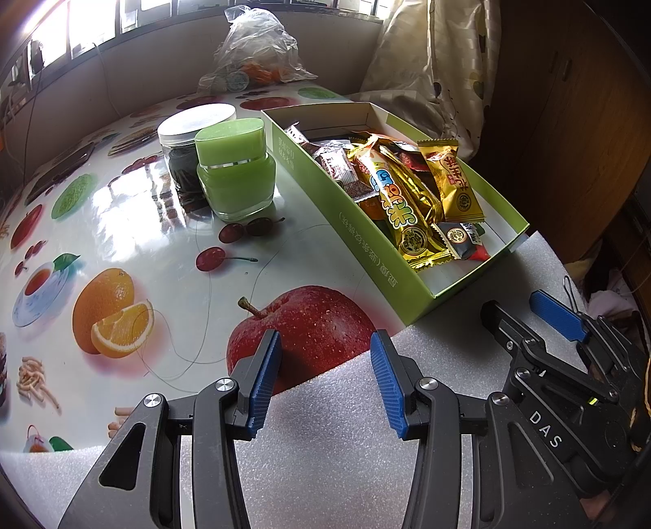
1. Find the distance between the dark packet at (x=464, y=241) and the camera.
151 mm
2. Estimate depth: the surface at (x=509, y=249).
156 mm
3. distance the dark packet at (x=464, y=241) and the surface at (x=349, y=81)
702 mm
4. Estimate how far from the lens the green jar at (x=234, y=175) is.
138 mm
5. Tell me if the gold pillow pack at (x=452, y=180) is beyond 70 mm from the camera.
yes
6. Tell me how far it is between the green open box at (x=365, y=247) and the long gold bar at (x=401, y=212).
37 mm
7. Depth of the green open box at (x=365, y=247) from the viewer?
148 mm
